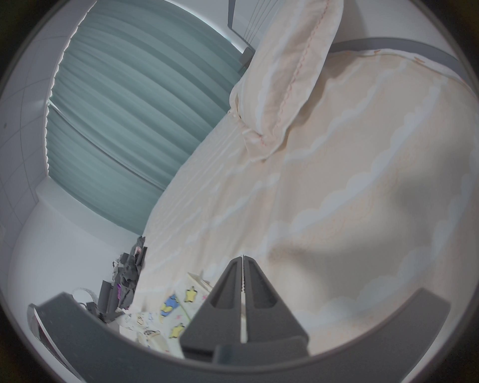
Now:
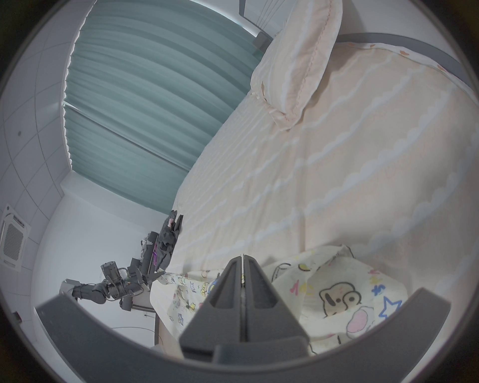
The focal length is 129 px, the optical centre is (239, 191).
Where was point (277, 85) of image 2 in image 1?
[251, 95]
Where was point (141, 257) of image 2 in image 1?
[112, 280]
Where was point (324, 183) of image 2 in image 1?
[322, 286]
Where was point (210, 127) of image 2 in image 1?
[189, 145]
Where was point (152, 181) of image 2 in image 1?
[126, 199]
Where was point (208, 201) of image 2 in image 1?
[166, 241]
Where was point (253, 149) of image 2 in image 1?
[216, 183]
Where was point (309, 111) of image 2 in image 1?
[296, 132]
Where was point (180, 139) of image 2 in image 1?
[157, 156]
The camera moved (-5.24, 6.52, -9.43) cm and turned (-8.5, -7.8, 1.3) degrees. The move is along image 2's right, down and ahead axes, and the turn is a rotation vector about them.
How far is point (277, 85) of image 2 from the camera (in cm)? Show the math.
In image 1: (251, 95)
Lens distortion: too large to triangulate
Depth: about 26.2 cm
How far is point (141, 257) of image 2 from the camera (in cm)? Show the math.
In image 1: (112, 280)
Lens distortion: too large to triangulate
Depth: about 206.0 cm
